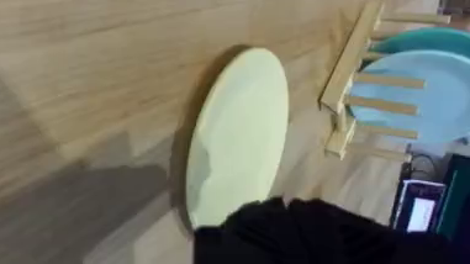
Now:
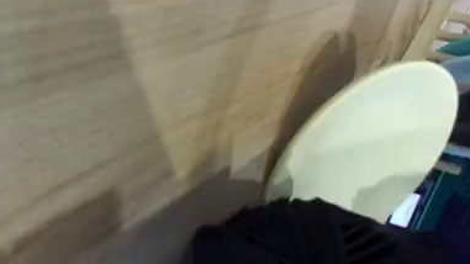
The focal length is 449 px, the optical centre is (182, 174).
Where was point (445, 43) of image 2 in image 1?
[378, 43]
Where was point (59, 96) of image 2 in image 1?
out of view
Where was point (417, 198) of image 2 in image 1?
[431, 202]
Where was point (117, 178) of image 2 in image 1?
[2, 141]
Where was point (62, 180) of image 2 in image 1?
out of view
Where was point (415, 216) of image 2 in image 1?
[433, 220]
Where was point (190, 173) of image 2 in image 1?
[84, 145]
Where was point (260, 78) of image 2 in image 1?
[147, 67]
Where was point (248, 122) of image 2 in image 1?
[144, 105]
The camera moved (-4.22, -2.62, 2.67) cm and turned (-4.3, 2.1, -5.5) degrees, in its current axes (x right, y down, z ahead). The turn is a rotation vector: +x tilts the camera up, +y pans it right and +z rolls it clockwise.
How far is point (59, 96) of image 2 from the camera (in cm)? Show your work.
Match in image 1: out of view, so can't triangulate
Estimated depth ~ 8.1 cm
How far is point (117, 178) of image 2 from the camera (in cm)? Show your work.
Match in image 1: (2, 141)
Lens distortion: small
Corrected for the turn = (2, 141) rotated by (4.3, -2.1, 5.5) degrees = (-14, 88)
Disparity in x = -14 - 117 = -131 px
Pixels from centre = -14 - 182 = -196 px
Depth = (focal length * move right - pixels from centre * move ahead) / disparity = (449 * (-4.22) - (-196) * 2.67) / (-131) = (-1894.78 - (-523.32)) / (-131) = -1371.46 / (-131) = 10.5 cm
